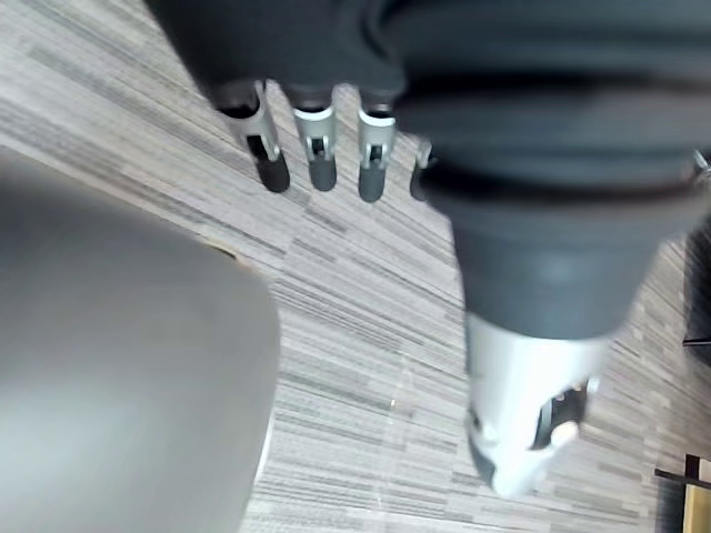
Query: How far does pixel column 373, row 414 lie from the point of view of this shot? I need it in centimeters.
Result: 72.9 cm
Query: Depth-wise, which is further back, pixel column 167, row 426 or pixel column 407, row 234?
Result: Pixel column 407, row 234
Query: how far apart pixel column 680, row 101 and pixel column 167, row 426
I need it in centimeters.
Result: 19.2 cm
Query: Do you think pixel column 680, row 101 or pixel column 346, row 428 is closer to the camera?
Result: Pixel column 680, row 101
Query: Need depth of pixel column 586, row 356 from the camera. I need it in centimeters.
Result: 11.1 cm
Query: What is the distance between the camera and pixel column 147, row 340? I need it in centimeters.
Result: 15.9 cm
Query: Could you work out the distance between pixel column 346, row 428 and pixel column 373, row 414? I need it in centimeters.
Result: 7.0 cm
